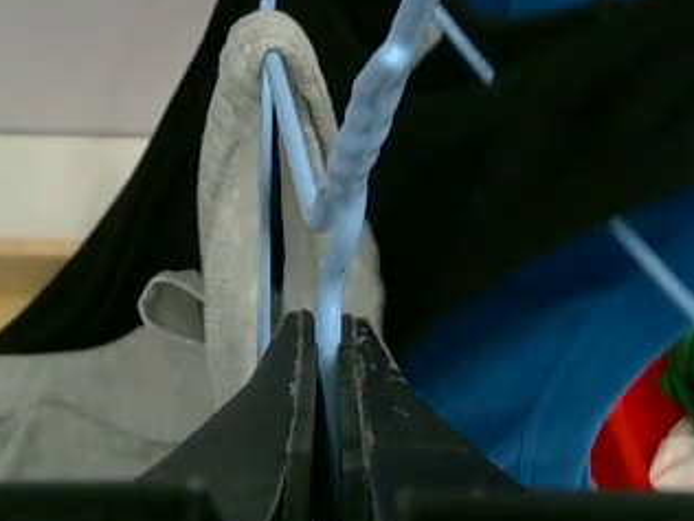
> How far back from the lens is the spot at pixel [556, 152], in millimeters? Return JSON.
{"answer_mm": 238}
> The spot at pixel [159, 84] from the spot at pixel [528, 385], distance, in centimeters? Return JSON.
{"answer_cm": 50.1}
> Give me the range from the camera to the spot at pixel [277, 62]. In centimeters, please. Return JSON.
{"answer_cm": 20.4}
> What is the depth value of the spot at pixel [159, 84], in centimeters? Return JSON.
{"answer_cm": 71.3}
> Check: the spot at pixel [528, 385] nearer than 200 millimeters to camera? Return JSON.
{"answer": false}
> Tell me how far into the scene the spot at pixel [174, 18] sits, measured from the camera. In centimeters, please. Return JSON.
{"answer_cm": 66.5}
